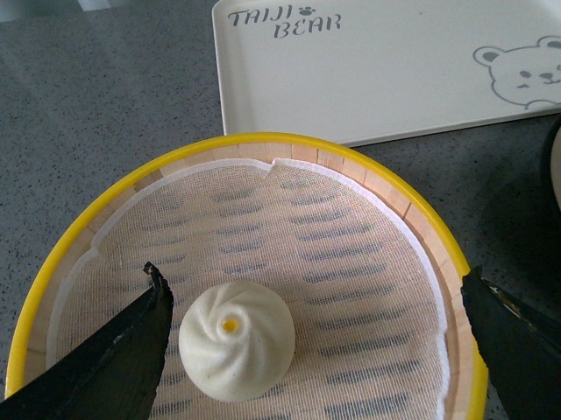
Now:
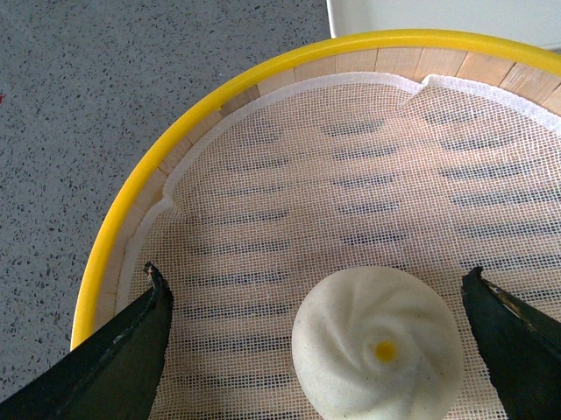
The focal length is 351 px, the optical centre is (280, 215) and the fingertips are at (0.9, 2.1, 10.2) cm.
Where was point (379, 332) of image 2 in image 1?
[227, 314]
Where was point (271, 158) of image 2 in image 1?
[174, 219]
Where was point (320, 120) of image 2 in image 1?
[209, 191]
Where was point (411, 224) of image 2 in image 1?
[270, 256]
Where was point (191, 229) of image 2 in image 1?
[113, 273]
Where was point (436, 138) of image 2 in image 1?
[288, 198]
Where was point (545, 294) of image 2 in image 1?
[357, 292]
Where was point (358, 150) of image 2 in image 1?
[235, 210]
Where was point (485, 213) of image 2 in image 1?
[319, 244]
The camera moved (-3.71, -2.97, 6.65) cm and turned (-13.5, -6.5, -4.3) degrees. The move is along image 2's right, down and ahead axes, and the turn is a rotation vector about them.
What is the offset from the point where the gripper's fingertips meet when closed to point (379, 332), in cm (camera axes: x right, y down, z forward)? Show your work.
Match in image 1: (227, 314)
Lens distortion: small
Corrected for the turn = (227, 314) rotated by (13.5, 6.5, 4.3) degrees = (265, 226)
Parallax in x = 265 - 379 = -114 px
Pixels from centre = 265 - 280 = -15 px
Depth = (focal length · move right - pixels from centre · move ahead) / parallax = (351 · (-3.71) - (-15) · 6.65) / (-114) = (-1302.21 - (-99.75)) / (-114) = -1202.46 / (-114) = 10.5 cm
Right of the camera = (x - centre x) · depth / focal length = (379 - 280) · 10.5 / 351 = 3.0 cm
Down from the camera = (y - centre y) · depth / focal length = (332 - 215) · 10.5 / 351 = 3.5 cm
From the fingertips = (right, down, depth) - fingertips = (3.0, 3.5, 10.5) - (0.9, 2.1, 10.2) = (2.1, 1.4, 0.3) cm
Is that point where the fingertips would close? maybe
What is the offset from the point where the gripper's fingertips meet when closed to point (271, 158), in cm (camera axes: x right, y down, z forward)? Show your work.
Match in image 1: (174, 219)
Lens distortion: small
Corrected for the turn = (174, 219) rotated by (13.5, 6.5, 4.3) degrees = (217, 129)
Parallax in x = 217 - 271 = -54 px
Pixels from centre = 217 - 280 = -63 px
Depth = (focal length · move right - pixels from centre · move ahead) / parallax = (351 · (-3.71) - (-63) · 6.65) / (-54) = (-1302.21 - (-418.95)) / (-54) = -883.26 / (-54) = 16.4 cm
Right of the camera = (x - centre x) · depth / focal length = (271 - 280) · 16.4 / 351 = -0.4 cm
Down from the camera = (y - centre y) · depth / focal length = (158 - 215) · 16.4 / 351 = -2.7 cm
From the fingertips = (right, down, depth) - fingertips = (-0.4, -2.7, 16.4) - (0.9, 2.1, 10.2) = (-1.3, -4.8, 6.2) cm
Is that point where the fingertips would close? no
